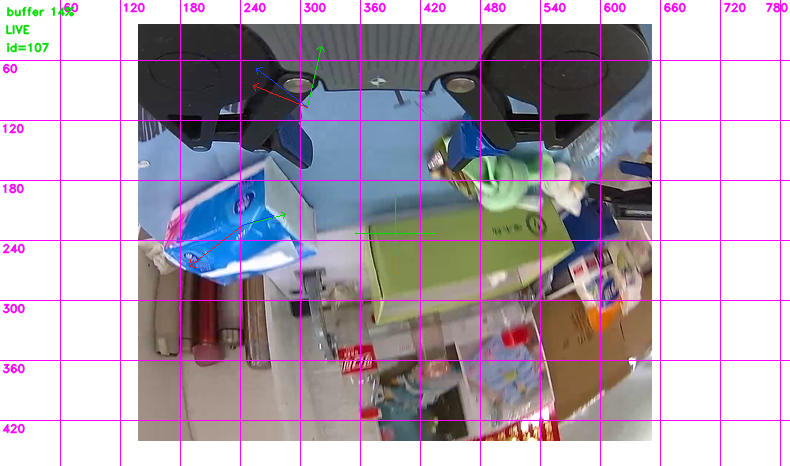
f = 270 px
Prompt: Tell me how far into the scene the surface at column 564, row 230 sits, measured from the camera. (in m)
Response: ~0.345 m

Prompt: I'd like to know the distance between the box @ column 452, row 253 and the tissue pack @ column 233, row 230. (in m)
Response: ~0.227 m

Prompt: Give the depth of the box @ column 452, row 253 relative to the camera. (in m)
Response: ~0.310 m

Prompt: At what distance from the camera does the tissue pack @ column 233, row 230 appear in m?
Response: ~0.194 m

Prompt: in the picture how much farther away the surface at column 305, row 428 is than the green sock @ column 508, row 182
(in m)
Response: ~0.111 m

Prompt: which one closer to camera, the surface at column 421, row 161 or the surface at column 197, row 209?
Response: the surface at column 197, row 209

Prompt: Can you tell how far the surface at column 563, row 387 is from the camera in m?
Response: ~0.507 m

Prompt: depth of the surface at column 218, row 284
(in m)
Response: ~0.539 m

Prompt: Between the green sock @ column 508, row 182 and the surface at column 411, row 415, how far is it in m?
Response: ~0.483 m

